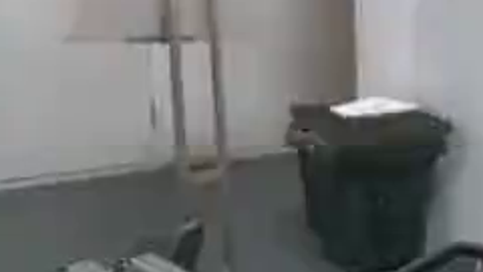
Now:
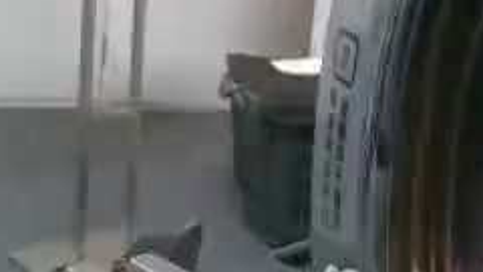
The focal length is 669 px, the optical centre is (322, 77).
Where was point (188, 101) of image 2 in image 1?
[239, 152]
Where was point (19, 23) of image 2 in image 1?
[74, 100]
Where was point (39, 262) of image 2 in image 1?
out of view
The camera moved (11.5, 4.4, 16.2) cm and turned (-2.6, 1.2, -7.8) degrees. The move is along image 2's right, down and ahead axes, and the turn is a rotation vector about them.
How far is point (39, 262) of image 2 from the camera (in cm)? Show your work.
In image 1: out of view, so can't triangulate
Depth ≈ 142.2 cm
